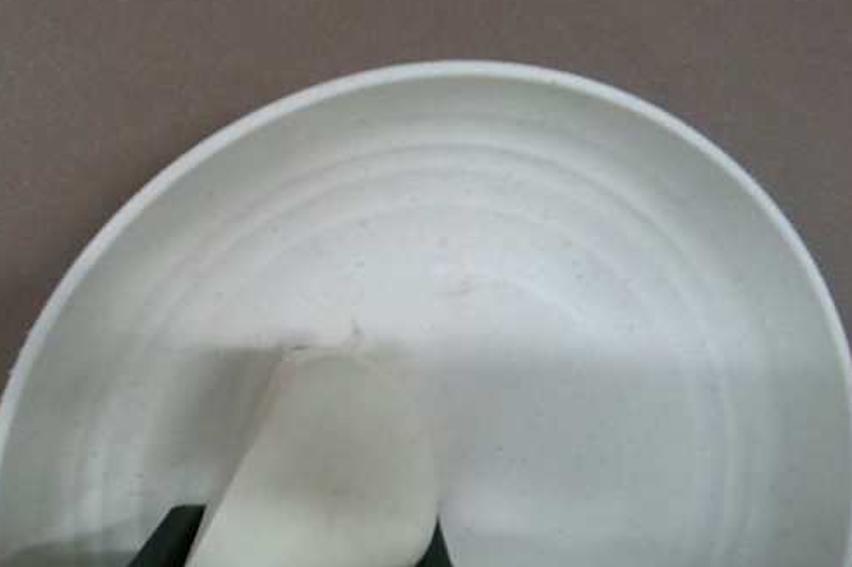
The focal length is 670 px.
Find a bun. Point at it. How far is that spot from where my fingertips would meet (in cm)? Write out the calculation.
Where the fingertips would meet: at (300, 566), depth ≈ 16.4 cm
Bun: at (317, 521), depth ≈ 12.4 cm
Ahead = object depth - fingertip depth = 12.4 - 16.4 = -4.0 cm
Right of the fingertips ≈ 0.6 cm
Down from the fingertips ≈ -2.4 cm
Straight-line distance = √(ahead² + right² + down²) = √((-4.0)² + 0.6² + (-2.4)²) = 4.7 cm
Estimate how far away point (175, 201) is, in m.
0.127
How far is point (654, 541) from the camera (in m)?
0.173
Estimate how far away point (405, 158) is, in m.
0.143
